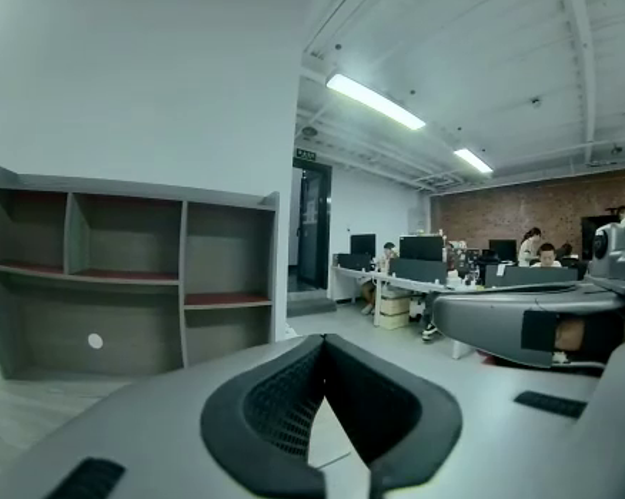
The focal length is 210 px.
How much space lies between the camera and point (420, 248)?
2.405 metres

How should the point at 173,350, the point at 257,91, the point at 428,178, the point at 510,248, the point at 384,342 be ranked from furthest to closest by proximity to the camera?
the point at 428,178 > the point at 510,248 > the point at 384,342 > the point at 257,91 > the point at 173,350

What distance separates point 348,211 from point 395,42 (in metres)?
2.958

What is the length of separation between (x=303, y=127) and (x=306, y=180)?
1.832m

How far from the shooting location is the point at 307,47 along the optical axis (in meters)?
1.430

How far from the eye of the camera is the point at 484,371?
5.271 ft

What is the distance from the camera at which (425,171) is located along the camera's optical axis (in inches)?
156.04

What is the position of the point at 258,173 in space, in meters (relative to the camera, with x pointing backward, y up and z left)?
(-0.706, 0.263, 0.186)

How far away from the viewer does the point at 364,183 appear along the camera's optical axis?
13.792 ft

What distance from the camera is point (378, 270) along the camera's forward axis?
3.052 meters

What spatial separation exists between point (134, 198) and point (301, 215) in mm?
3996

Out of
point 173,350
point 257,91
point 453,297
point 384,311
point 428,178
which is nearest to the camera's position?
point 453,297

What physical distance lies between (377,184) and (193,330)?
14.527 feet

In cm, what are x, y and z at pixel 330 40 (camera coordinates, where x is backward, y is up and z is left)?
(-133.8, 173.8, -14.8)

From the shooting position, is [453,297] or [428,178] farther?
[428,178]

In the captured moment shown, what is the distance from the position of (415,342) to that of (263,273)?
2410 mm

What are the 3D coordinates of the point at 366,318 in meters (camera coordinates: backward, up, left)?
(-3.269, -1.091, -0.832)

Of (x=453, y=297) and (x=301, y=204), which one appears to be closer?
(x=453, y=297)

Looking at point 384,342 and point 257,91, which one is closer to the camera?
point 257,91

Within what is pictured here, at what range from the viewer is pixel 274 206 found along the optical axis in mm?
625

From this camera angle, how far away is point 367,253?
3.259 metres

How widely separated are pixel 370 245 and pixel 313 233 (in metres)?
1.236

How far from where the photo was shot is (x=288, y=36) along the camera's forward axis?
0.709 meters
